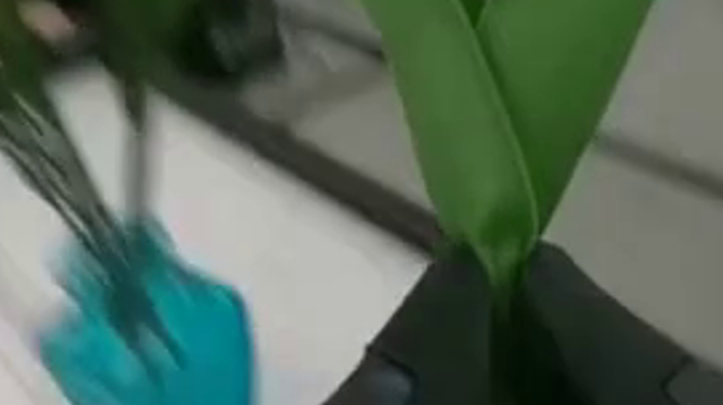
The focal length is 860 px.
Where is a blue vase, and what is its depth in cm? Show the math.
Location: (161, 395)
Opposite edges: (41, 339), (249, 339)
Apparent size = 249 - 41 = 208 px
True size ≈ 8.6 cm
Distance = focal length × true size / apparent size = 860 × 8.6 / 208 = 35.6 cm
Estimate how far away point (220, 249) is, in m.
0.530
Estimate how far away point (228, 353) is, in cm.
35.9
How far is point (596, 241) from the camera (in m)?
1.769
